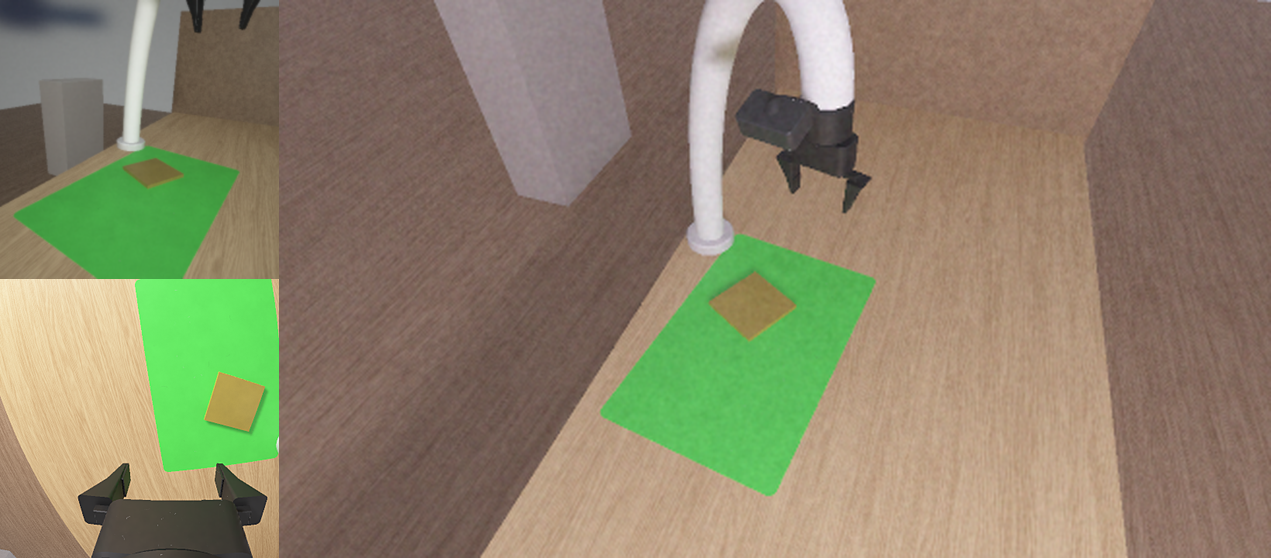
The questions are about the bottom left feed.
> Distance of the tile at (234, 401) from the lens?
16.8 in
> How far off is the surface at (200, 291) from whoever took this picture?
14.7 in
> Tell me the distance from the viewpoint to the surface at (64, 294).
16.5 in
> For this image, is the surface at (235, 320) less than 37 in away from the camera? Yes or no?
yes
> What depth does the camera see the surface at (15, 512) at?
76.1 in
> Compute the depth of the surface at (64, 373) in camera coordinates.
18.8 in
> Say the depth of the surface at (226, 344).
15.7 in
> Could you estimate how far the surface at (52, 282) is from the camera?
16.2 in
